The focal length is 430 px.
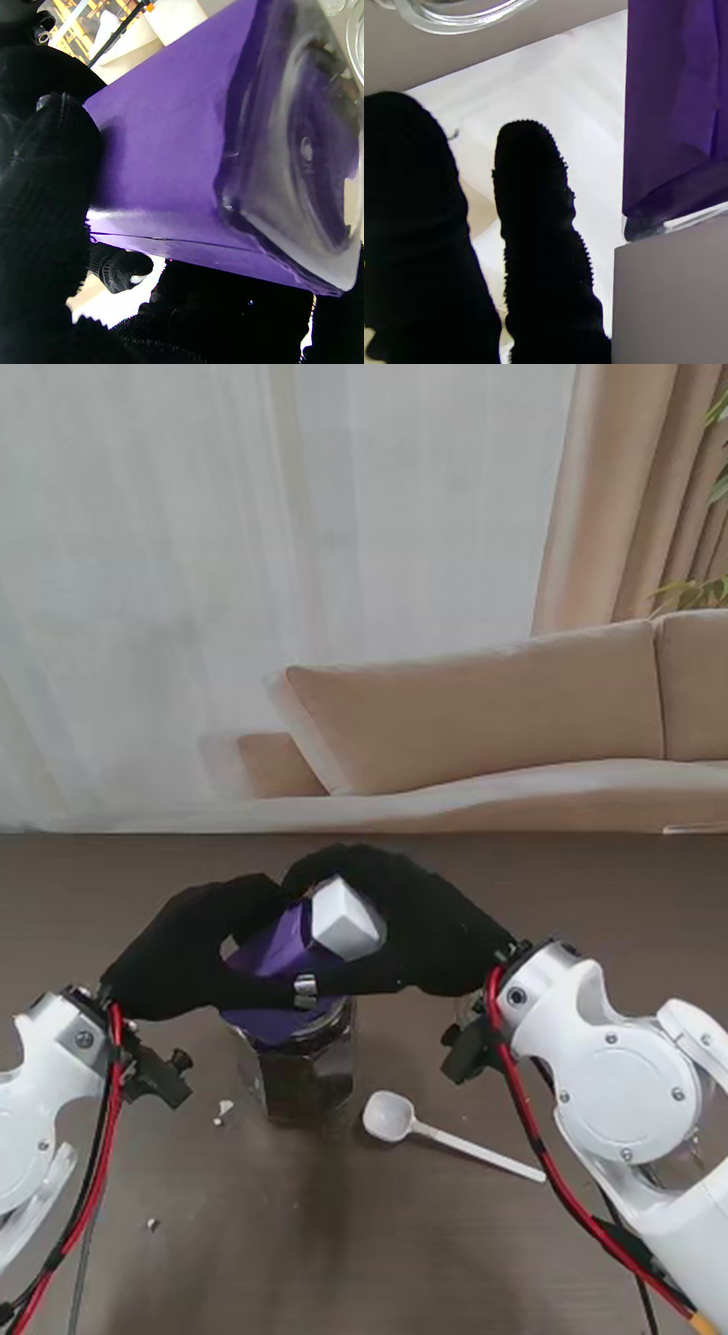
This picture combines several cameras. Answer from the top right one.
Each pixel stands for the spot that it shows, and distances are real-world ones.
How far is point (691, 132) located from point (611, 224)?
44.9 centimetres

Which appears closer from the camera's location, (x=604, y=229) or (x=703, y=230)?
(x=703, y=230)

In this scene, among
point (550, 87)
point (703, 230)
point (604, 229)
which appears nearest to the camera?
point (703, 230)

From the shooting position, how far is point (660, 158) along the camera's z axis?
0.10 metres

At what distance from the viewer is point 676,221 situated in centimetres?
9.2

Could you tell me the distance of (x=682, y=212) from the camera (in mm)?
90

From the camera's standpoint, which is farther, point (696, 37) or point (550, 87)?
point (550, 87)

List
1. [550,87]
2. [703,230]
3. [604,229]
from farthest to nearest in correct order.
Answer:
[550,87], [604,229], [703,230]

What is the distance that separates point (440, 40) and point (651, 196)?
434 mm

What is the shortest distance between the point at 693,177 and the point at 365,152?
5.9 centimetres

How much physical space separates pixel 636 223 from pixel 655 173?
1.4 centimetres

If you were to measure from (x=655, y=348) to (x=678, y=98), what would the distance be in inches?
2.05

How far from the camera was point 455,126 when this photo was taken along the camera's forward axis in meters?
0.52

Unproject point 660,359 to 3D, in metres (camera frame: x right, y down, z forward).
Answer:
(0.021, 0.033, 0.078)

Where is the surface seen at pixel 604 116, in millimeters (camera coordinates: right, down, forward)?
(84, -93, 609)

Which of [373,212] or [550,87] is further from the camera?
[550,87]

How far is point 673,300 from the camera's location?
7.7 centimetres

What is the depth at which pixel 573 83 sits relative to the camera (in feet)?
2.03

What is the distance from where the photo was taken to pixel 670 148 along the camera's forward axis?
0.09m

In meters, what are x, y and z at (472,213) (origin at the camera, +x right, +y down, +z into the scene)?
(-0.072, 0.033, 0.485)

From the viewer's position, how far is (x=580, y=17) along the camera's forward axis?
665mm

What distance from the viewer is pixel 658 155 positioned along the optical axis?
0.10m

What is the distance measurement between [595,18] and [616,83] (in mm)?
128
